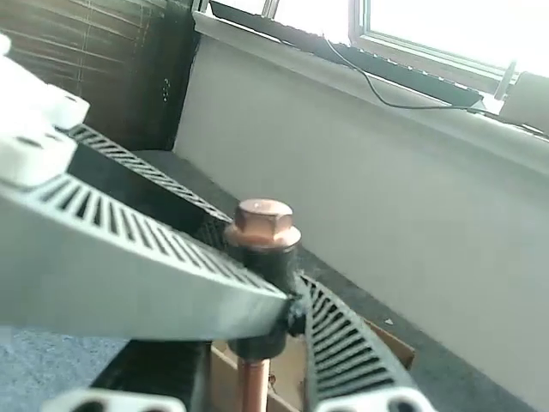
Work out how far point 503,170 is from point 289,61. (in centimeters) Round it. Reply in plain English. I'd say 36 centimeters.
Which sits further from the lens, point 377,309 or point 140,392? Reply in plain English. Point 377,309, by depth.
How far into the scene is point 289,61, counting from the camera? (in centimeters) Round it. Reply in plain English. 63 centimeters, roughly.
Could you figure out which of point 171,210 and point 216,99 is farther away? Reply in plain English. Point 216,99 is further.
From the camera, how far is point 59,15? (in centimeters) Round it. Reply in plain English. Roughly 58 centimeters from the viewpoint.
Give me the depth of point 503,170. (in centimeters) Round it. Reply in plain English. 48 centimeters.
